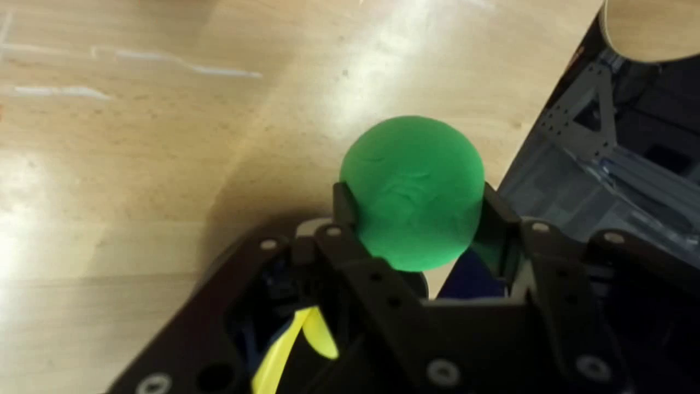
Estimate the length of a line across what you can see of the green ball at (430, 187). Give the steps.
Actual span ≈ 4.9 cm
Edges: (358, 211), (484, 170)
Span in pixels = √((484 − 358)² + (211 − 170)²) = 133 px
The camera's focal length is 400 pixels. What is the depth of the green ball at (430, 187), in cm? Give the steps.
Depth = focal length × actual span / span in pixels = 400 × 4.9 / 133 = 14.7 cm
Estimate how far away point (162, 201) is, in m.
0.23
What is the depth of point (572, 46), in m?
0.28
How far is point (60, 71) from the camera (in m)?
0.18
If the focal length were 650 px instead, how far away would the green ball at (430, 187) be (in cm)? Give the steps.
Depth = focal length × actual span / span in pixels = 650 × 4.9 / 133 = 23.9 cm
